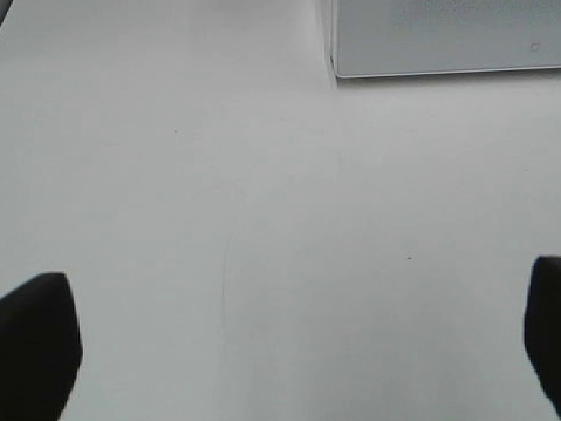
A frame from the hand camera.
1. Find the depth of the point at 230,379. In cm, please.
It's roughly 37.6 cm from the lens.
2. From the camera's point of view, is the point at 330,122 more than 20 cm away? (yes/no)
Yes
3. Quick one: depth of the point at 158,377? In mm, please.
The depth is 380 mm.
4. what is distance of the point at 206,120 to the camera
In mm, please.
I'd say 521 mm.
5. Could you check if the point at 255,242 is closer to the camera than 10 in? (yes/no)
No
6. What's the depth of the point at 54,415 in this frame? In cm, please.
It's 11.5 cm away.
